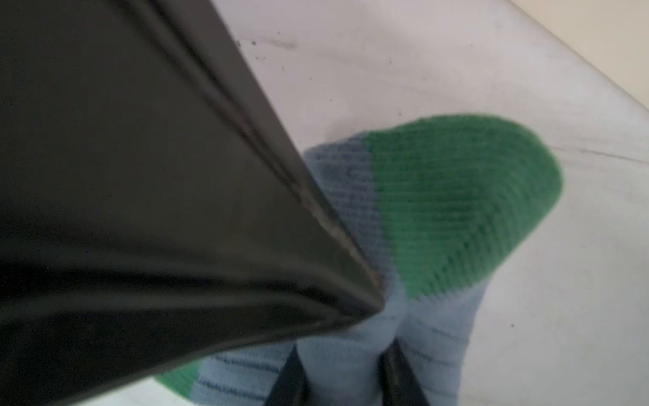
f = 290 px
From the lens, pixel (387,81) is about 112 mm away.
A straight line from pixel (513,67) to pixel (511,280) would be 80 mm long.
Pixel (579,155) and pixel (167,384) sit about 175 mm from each other.
Looking at pixel (301,345) and pixel (643,163), the one further back is pixel (643,163).
The 3D distance between pixel (643,163) and pixel (387,81) comes to 108 mm.
Seen from the camera, pixel (167,384) lies at a depth of 107 mm.
Pixel (511,280) sits 109 mm from the camera.
From where the picture was taken, pixel (579,155) is about 108 mm away.
